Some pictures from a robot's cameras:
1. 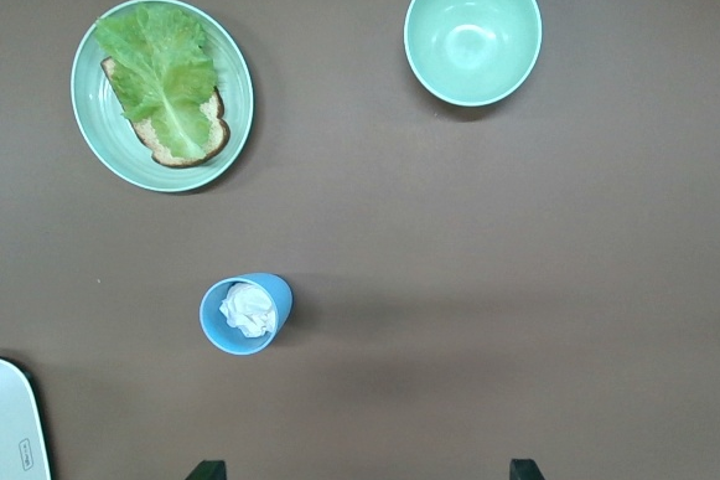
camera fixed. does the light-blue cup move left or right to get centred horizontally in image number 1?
Right.

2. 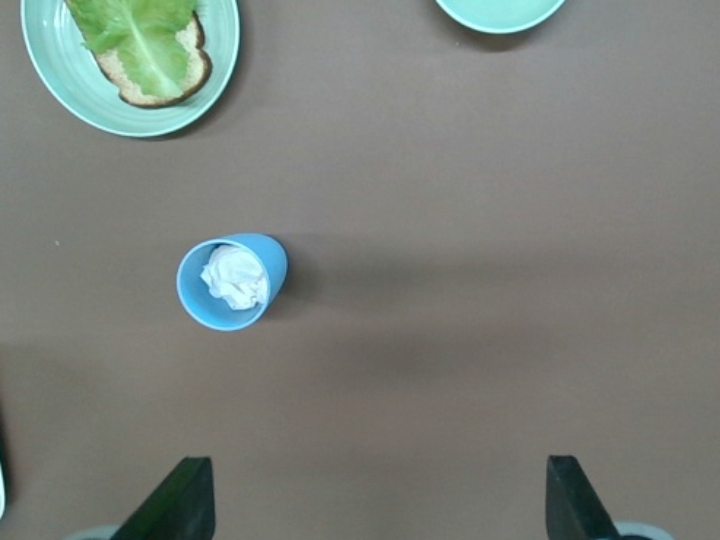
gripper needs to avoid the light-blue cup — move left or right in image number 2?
Right.

